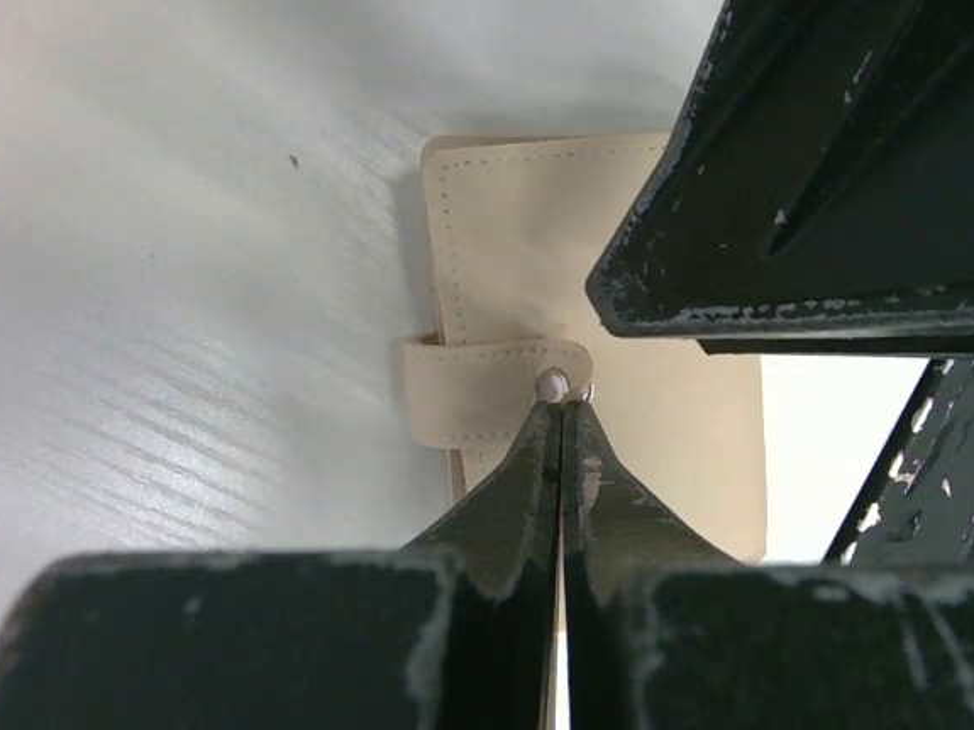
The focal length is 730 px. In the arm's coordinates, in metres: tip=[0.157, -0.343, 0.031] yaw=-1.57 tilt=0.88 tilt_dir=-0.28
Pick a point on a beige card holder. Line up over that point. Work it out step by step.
Beige card holder: pixel (527, 197)
Going straight down, the gripper lands at: (530, 400)
Gap right in the image ≈ -0.005 m
Gap up in the image ≈ 0.045 m
Image right, in the arm's axes = (cos(yaw), sin(yaw)) = (cos(-1.57), sin(-1.57)) = (0.001, -1.000)
Image up, in the arm's axes = (-sin(yaw), cos(yaw)) = (1.000, 0.001)
Move = gap right × image right + gap up × image up = -0.005 × (0.001, -1.000) + 0.045 × (1.000, 0.001) = (0.045, 0.005) m
Target = tip + move = (0.157, -0.343) + (0.045, 0.005) = (0.202, -0.338) m
Distance to move = √(0.045² + 0.005²) = 0.045 m
Lined up already (within 0.02 m)? 0.045 ≥ 0.02, so no
